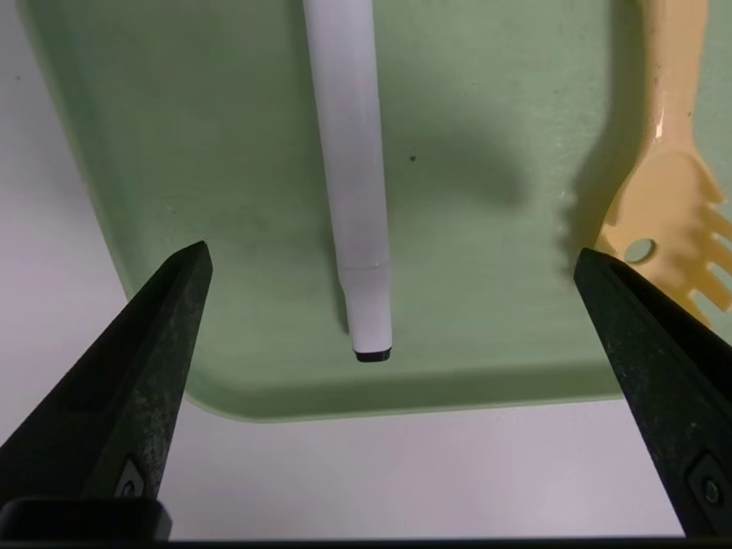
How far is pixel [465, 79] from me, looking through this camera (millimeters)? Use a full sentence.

Seen from the camera, pixel [465, 79] lies at a depth of 130 mm.

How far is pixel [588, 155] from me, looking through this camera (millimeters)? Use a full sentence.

Seen from the camera, pixel [588, 155] lies at a depth of 141 mm.

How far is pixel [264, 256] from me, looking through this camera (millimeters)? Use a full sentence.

Seen from the camera, pixel [264, 256] lies at a depth of 154 mm.

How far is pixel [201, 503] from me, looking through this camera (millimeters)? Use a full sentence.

Seen from the camera, pixel [201, 503] lies at a depth of 216 mm.

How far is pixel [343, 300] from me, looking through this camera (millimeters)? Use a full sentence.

Seen from the camera, pixel [343, 300] lies at a depth of 163 mm.

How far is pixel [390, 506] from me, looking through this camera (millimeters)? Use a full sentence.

Seen from the camera, pixel [390, 506] lies at a depth of 219 mm.

